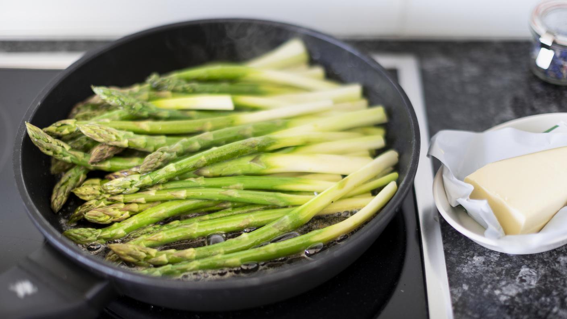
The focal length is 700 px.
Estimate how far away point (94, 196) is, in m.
0.487
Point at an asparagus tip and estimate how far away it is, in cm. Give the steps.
Location: (133, 252)
Endpoints: (108, 247), (155, 255)
Span in pixels = √((155 - 108)² + (255 - 247)²) = 48 px
Physical span ≈ 3.0 cm
Distance = focal length · physical span / span in pixels = 700 · 3.0 / 48 = 43.8 cm
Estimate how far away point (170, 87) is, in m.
0.534
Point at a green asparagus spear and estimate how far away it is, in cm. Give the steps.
Location: (266, 230)
Endpoints: (126, 259), (396, 162)
Span in pixels = √((396 - 126)² + (259 - 162)²) = 287 px
Physical span ≈ 18.6 cm
Distance = focal length · physical span / span in pixels = 700 · 18.6 / 287 = 45.4 cm
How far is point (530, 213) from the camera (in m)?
0.442
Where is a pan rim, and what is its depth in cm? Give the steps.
Location: (226, 282)
Endpoints: (19, 191), (415, 160)
Span in pixels = √((415 - 19)² + (191 - 160)²) = 397 px
Physical span ≈ 24.1 cm
Distance = focal length · physical span / span in pixels = 700 · 24.1 / 397 = 42.5 cm
